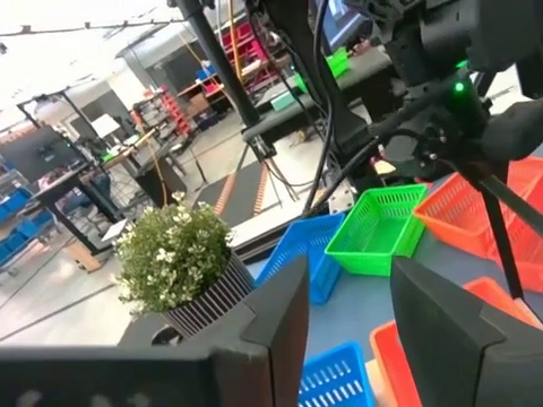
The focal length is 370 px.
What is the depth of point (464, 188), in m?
0.53
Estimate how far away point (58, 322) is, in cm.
302.0
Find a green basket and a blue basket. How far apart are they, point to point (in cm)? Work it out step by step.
Green basket: pixel (378, 235), depth ≈ 59.1 cm
Blue basket: pixel (310, 232), depth ≈ 64.9 cm
Gap in the image plane ≈ 11.0 cm
Depth gap = 64.9 - 59.1 = 5.8 cm
Total distance = sqrt(gap in the image plane^2 + depth gap^2) = sqrt(11.0^2 + 5.8^2) = 12.4 cm
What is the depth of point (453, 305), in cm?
7.2
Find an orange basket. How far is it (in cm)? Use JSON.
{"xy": [451, 210], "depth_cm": 52.3}
